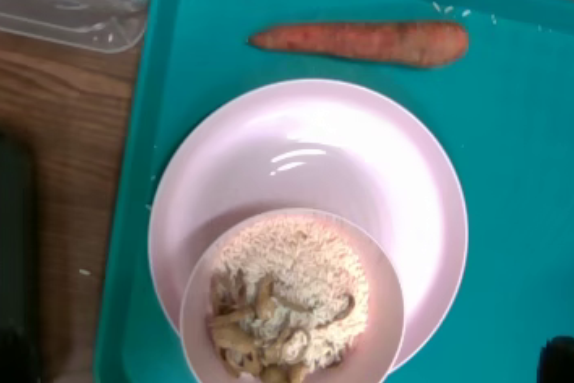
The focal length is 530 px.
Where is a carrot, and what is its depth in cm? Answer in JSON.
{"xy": [422, 44], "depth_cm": 29.5}
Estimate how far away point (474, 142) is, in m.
0.331
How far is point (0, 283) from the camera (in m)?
0.296
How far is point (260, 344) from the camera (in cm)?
29.3
